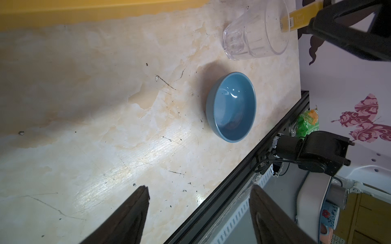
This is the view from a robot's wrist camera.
If I'm looking through this camera, how far away is the spot at pixel column 85, row 201 in millimeters? No need to be exact. Format: JSON
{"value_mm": 161}
please estimate depth for the spot at pixel column 142, row 88
[millimeters] No need to be exact. Format: JSON
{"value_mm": 188}
For this image, determine the depth of the blue bowl located at column 231, row 110. [millimeters] No need to be exact. Format: JSON
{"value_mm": 285}
